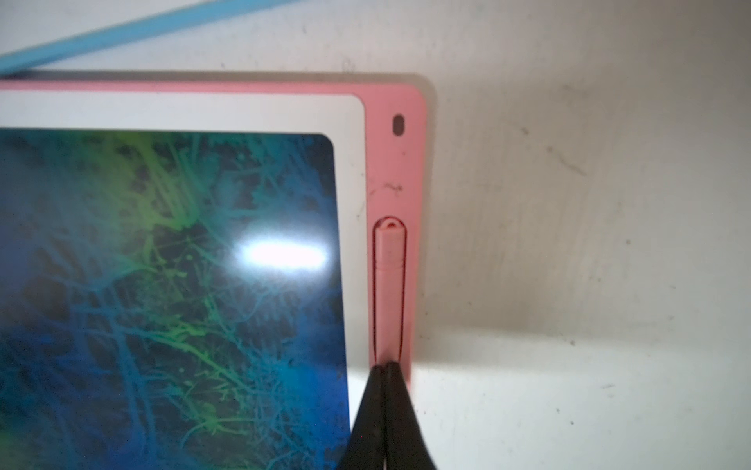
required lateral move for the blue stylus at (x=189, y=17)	left
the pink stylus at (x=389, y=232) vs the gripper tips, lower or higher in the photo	higher
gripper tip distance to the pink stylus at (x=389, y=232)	54 mm
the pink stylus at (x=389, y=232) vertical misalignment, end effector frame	up 53 mm
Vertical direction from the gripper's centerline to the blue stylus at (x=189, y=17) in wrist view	up
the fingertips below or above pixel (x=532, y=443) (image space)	above
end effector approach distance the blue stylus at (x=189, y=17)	12 mm
